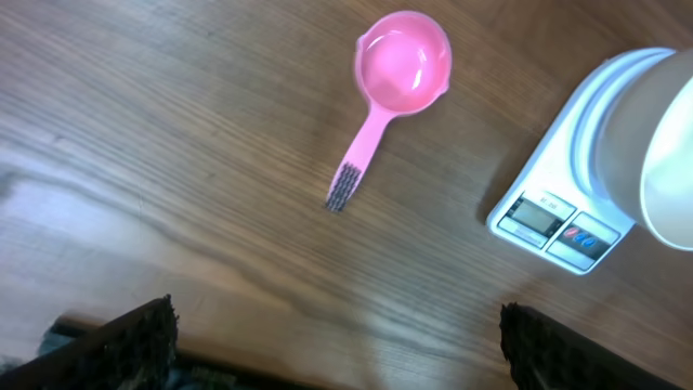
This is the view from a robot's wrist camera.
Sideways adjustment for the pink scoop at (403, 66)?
4.7 cm right
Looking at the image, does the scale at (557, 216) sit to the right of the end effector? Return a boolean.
true
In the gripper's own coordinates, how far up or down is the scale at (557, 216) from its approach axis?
10.1 cm down
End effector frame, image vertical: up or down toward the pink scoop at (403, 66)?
up
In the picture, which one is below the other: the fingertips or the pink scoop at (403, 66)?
the fingertips
